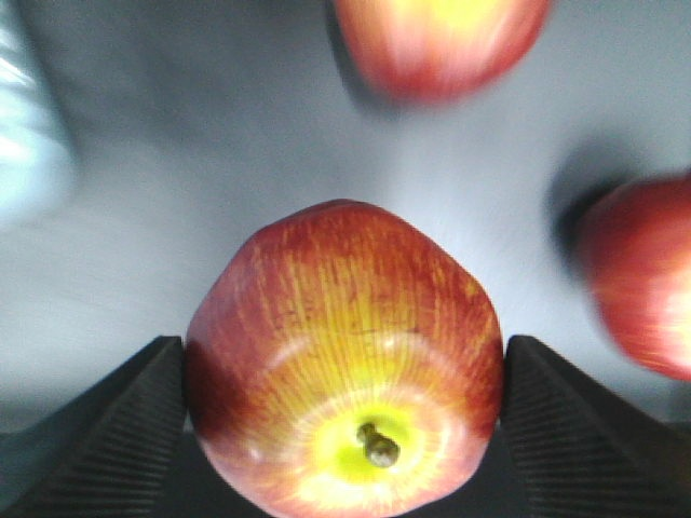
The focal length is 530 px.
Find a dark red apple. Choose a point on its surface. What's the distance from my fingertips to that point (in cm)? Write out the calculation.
Where the fingertips would meet: at (342, 377), depth ≈ 12.0 cm
Dark red apple: at (343, 350), depth ≈ 9.7 cm
Ahead = object depth - fingertip depth = 9.7 - 12.0 = -2.3 cm
Right of the fingertips ≈ 0.0 cm
Down from the fingertips ≈ -1.1 cm
Total distance = √(ahead² + right² + down²) = √((-2.3)² + 0.0² + (-1.1)²) = 2.5 cm
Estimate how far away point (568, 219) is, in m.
0.28
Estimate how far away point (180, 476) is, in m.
0.26
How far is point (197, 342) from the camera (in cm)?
11.4
